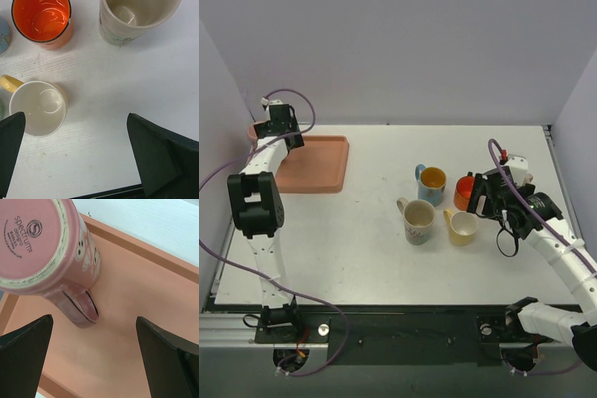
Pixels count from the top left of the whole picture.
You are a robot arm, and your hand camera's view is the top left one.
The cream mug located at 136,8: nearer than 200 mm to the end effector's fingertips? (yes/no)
No.

